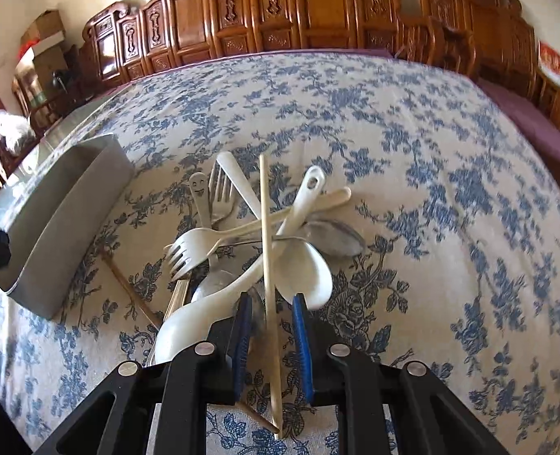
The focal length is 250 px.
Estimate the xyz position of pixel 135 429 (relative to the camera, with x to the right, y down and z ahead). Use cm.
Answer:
(-3.9, 5.4, 4.3)

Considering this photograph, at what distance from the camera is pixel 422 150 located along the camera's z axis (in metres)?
0.224

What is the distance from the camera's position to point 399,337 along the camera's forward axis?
0.123 metres

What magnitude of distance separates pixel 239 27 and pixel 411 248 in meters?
1.323

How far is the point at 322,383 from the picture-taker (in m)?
0.065

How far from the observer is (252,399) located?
11.2 cm

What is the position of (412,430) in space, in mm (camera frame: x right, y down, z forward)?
(36, 54, 44)

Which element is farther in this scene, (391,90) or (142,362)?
(391,90)

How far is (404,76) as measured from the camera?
1.234ft

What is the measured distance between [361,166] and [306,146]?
6.0 centimetres

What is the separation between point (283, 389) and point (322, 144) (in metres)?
0.216

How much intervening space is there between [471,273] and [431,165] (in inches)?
4.59

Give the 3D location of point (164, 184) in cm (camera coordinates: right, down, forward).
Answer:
(-11.6, -4.5, 23.4)

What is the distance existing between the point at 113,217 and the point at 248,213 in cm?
14.7

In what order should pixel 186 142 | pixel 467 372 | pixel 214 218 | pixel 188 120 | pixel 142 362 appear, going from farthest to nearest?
1. pixel 188 120
2. pixel 186 142
3. pixel 214 218
4. pixel 142 362
5. pixel 467 372

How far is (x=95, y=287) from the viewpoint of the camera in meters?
0.166

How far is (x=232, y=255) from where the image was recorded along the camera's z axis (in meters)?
0.171

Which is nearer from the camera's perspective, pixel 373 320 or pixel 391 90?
pixel 373 320

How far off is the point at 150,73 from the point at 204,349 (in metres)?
1.678

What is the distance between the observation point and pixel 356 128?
25.7cm

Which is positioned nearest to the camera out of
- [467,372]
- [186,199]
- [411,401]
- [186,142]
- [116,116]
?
[411,401]

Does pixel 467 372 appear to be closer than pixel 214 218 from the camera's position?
Yes

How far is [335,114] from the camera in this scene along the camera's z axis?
0.280 meters
